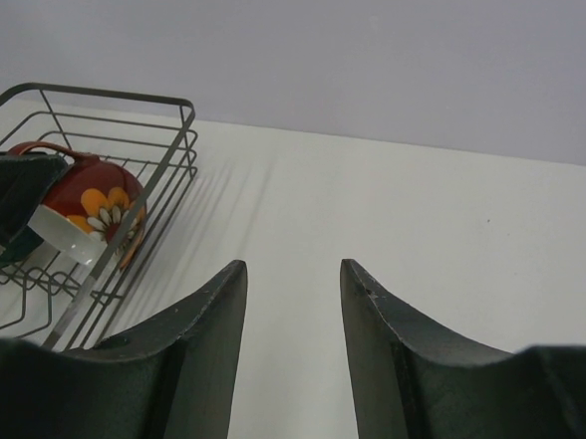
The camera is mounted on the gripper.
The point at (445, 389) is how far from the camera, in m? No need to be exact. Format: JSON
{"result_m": 0.05}

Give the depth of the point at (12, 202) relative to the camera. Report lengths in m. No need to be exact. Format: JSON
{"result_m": 0.30}

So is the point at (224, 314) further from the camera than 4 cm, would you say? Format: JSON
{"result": true}

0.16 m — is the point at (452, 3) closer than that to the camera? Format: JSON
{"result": false}

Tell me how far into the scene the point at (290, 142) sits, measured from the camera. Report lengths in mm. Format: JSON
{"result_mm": 562}

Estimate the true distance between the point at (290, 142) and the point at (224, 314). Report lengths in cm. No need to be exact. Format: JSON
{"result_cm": 48}

